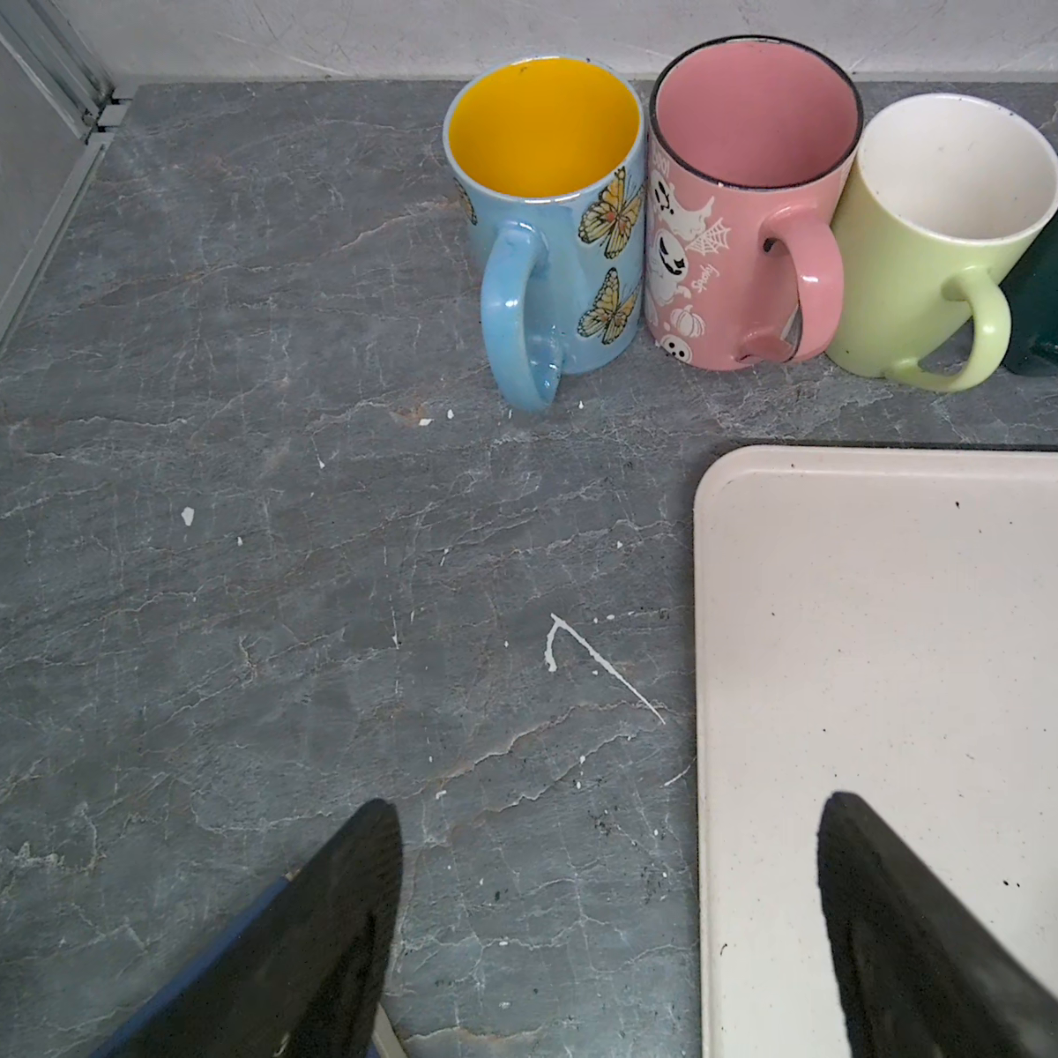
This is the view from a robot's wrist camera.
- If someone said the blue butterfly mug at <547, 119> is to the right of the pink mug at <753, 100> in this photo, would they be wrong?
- yes
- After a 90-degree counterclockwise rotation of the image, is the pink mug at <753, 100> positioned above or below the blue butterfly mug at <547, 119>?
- above
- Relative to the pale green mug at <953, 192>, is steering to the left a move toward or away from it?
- away from
